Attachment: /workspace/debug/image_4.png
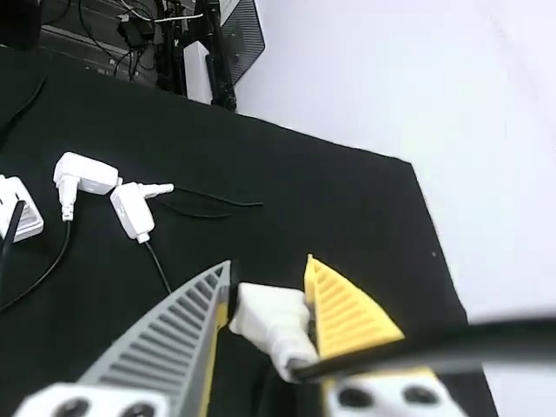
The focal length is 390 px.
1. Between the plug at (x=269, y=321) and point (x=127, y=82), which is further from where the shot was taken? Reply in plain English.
It's point (x=127, y=82).
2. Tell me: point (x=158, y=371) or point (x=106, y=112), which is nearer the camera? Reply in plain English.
Point (x=158, y=371) is nearer the lens.
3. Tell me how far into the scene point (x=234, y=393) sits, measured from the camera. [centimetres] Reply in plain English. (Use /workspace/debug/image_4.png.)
Somewhere near 38.3 cm.
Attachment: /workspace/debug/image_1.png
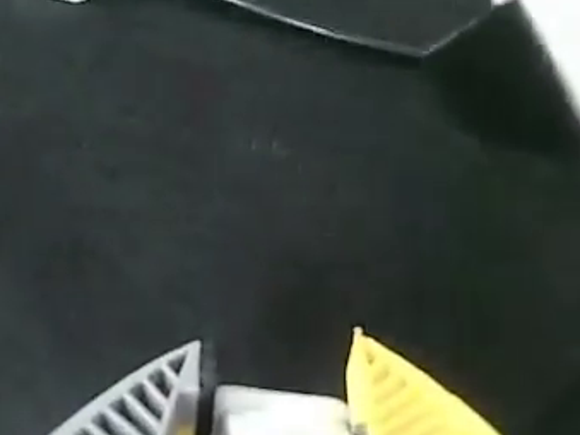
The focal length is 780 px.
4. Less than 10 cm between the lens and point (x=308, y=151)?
No.
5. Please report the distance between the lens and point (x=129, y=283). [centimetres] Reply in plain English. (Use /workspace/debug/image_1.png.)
Point (x=129, y=283) sits about 20.0 cm away.
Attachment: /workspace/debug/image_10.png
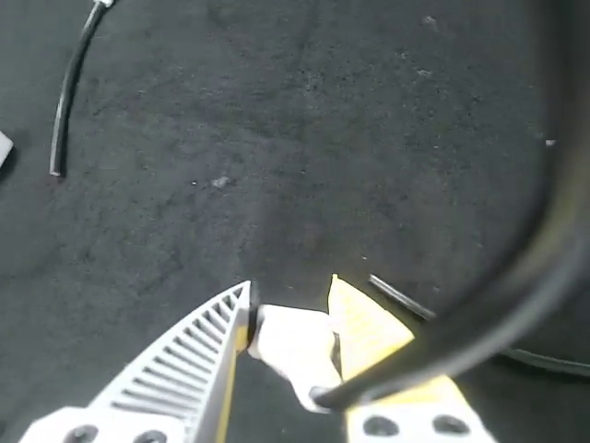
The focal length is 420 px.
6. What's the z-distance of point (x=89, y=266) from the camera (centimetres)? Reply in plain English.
Depth: 20.4 cm.
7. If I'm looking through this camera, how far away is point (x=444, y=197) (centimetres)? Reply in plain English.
Close to 19.9 cm.
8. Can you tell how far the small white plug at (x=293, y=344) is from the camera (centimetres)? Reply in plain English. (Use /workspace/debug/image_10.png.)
The small white plug at (x=293, y=344) sits about 10.5 cm away.
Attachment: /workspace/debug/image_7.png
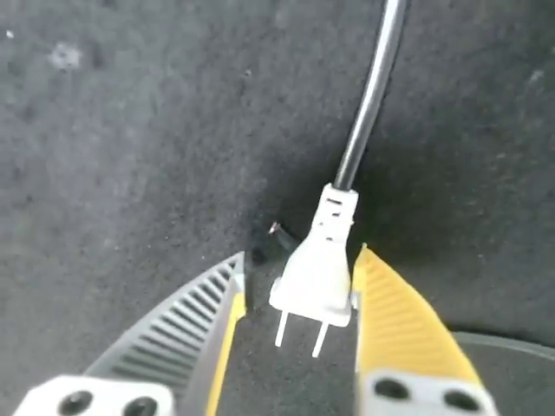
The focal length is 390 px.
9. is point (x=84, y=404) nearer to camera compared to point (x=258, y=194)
Yes.
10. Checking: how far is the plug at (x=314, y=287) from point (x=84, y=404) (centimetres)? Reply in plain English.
About 6.1 cm, straight-line.
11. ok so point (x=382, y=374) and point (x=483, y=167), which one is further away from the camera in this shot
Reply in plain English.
Point (x=483, y=167) is further.
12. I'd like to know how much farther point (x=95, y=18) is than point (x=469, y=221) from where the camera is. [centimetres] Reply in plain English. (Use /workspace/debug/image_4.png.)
71.3 cm.
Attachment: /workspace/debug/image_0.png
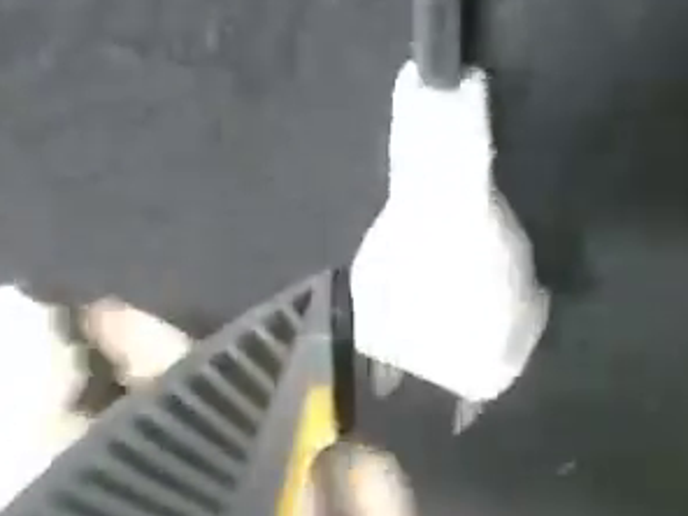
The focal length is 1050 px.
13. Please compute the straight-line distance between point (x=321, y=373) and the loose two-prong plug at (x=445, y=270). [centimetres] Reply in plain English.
Looks like 2.8 cm.
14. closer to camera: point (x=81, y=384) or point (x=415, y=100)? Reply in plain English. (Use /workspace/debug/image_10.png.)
Point (x=81, y=384) is closest.
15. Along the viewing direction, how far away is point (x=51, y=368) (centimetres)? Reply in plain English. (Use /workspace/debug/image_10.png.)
18.8 cm from the camera.
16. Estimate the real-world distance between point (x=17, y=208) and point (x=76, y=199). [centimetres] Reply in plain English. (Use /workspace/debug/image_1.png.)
Roughly 1.6 cm in a straight line.
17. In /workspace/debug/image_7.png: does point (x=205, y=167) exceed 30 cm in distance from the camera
No.
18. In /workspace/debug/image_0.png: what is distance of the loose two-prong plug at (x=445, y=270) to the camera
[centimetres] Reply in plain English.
Roughly 13.4 cm from the viewpoint.
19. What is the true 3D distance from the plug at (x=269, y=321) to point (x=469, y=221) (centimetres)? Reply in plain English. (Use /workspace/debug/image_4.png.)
70.1 cm or so.
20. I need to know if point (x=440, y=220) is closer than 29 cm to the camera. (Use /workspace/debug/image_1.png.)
Yes.
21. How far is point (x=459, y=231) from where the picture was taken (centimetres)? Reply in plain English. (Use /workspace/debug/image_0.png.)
Somewhere near 13.0 cm.
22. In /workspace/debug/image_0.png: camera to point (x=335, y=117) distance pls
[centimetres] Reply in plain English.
Its depth is about 12.5 cm.
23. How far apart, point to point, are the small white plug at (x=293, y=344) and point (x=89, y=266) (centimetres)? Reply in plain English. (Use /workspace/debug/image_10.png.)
13.8 cm
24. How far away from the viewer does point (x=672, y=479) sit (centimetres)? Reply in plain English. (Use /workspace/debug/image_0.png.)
I'd say 17.0 cm.
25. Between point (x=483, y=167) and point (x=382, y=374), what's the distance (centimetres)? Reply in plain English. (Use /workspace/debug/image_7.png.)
Just about 6.4 cm.
